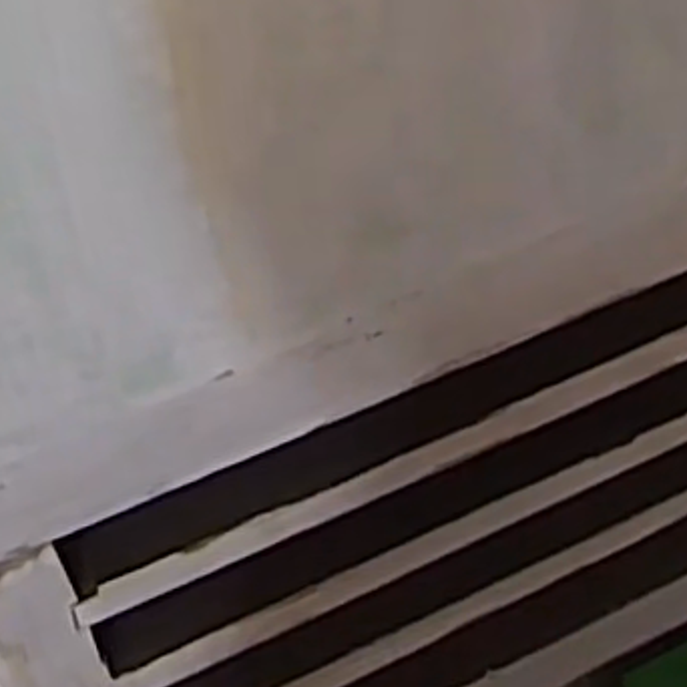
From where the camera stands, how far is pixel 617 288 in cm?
61.9

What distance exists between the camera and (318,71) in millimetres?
489

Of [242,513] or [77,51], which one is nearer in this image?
[77,51]

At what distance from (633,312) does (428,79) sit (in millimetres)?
199

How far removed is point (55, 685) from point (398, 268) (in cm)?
28.2

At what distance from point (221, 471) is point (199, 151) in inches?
6.84

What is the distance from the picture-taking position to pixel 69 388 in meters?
0.527

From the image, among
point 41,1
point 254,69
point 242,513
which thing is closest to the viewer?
point 41,1

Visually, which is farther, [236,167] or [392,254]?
[392,254]

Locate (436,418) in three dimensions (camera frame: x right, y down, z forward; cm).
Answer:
(5.0, 4.0, 64.8)

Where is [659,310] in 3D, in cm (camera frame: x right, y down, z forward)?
(17.2, -1.8, 65.1)

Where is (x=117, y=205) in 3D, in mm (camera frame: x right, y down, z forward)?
(-88, -54, 485)

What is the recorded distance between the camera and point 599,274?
0.607 meters

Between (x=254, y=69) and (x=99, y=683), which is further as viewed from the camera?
(x=99, y=683)

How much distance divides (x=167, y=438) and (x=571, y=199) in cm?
21.9

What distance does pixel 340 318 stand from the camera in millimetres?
564

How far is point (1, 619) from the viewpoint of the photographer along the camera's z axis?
598 millimetres

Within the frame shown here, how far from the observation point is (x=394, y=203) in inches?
21.31

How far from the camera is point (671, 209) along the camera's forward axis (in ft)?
1.975

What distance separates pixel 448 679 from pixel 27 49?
0.499 meters

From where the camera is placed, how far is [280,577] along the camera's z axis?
0.674 meters

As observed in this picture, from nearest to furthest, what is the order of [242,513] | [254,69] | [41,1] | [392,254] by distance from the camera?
[41,1], [254,69], [392,254], [242,513]

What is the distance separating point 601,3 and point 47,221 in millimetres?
247
